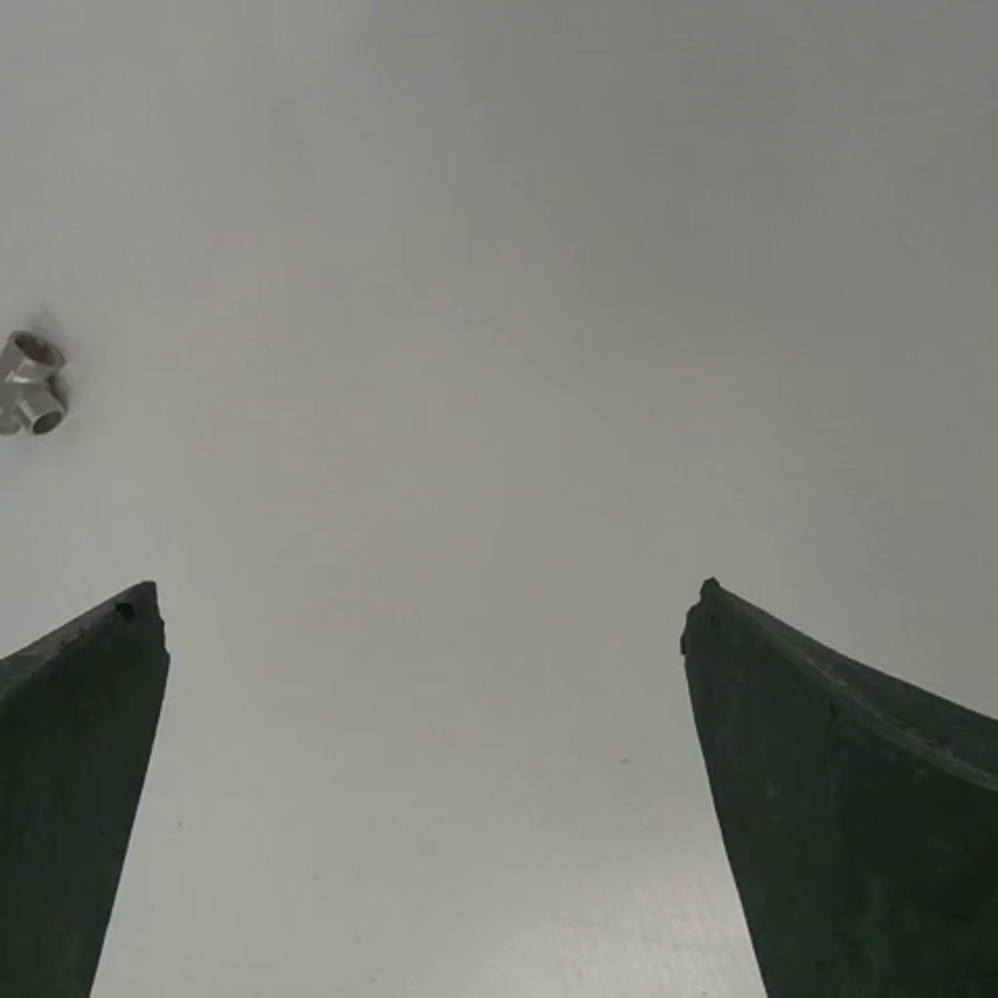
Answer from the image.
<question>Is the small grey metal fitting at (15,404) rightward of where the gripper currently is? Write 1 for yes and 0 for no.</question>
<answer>0</answer>
